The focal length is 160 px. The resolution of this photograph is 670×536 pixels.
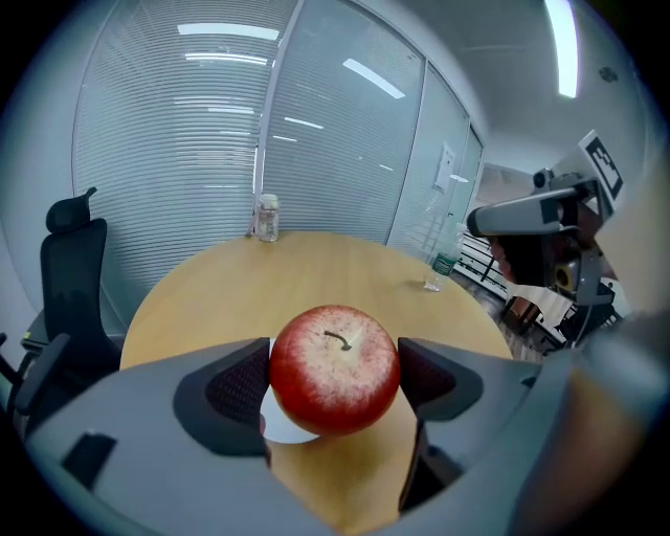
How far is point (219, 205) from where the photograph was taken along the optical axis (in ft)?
2.05

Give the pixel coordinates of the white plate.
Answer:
[274, 428]

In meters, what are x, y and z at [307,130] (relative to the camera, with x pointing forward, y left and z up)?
(0.648, 0.141, 0.692)

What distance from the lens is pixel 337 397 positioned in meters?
0.05

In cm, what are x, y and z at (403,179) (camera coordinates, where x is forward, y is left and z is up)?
(111.8, -55.1, 70.0)

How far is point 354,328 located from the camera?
2.87 inches

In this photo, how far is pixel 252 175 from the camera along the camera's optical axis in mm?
643

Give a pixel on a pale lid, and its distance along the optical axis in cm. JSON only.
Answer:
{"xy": [270, 200], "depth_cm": 52.8}

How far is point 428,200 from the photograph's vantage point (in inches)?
56.18

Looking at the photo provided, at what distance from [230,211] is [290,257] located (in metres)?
0.46

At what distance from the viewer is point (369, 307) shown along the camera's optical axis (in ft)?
1.15

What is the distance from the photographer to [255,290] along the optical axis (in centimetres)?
33.3

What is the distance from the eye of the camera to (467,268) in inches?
116.47

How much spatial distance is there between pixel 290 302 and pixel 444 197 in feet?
6.83

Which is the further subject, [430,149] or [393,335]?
[430,149]

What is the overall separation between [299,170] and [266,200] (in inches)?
13.56

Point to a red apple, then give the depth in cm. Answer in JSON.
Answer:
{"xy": [335, 367], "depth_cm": 5.7}

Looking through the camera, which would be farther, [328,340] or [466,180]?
[466,180]

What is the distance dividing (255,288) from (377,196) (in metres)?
1.04

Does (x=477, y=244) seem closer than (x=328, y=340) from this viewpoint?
No
